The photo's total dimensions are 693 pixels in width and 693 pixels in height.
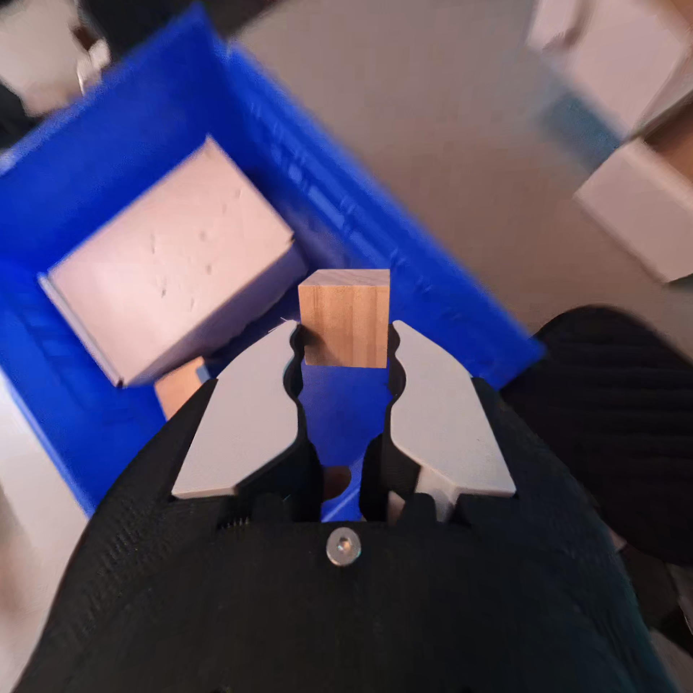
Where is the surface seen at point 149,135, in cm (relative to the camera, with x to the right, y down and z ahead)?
(-13.7, -14.7, 20.3)

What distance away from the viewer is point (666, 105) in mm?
201

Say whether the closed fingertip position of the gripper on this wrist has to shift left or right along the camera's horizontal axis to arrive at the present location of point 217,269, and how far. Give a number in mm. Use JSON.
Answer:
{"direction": "left", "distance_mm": 89}

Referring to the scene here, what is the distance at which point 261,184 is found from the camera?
26.5cm

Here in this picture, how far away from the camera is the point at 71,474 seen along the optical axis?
0.141 meters

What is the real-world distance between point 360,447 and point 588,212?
0.916 ft

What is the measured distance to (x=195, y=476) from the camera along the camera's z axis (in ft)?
0.211

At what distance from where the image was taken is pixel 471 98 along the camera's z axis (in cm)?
27.1

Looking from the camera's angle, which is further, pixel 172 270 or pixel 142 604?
pixel 172 270

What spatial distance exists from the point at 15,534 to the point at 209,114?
1.248 ft

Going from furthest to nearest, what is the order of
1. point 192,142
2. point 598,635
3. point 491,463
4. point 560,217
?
point 560,217
point 192,142
point 491,463
point 598,635

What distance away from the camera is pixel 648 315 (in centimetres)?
23.6

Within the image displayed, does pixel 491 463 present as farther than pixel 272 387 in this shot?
No

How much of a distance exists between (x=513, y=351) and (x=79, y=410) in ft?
0.800

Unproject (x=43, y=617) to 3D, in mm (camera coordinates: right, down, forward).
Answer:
(-249, 222, 239)

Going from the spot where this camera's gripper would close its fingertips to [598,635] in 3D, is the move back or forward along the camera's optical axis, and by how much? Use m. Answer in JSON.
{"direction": "back", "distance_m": 0.103}

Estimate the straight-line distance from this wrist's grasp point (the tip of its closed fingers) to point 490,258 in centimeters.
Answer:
17.7

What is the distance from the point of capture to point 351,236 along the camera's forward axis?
21.0cm

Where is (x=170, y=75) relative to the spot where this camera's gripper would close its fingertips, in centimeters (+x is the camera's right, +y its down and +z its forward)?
(-11.2, -16.3, 4.2)

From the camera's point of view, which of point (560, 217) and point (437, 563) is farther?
point (560, 217)

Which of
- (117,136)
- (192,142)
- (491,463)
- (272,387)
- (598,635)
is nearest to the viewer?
(598,635)

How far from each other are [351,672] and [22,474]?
0.348 meters

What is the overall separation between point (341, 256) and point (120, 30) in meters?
0.294

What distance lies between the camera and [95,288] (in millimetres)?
204

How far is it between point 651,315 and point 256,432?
31.8cm

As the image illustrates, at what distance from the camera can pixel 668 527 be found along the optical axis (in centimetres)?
19.6

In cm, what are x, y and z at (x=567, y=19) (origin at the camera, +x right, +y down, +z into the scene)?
(14.0, -20.8, 18.4)
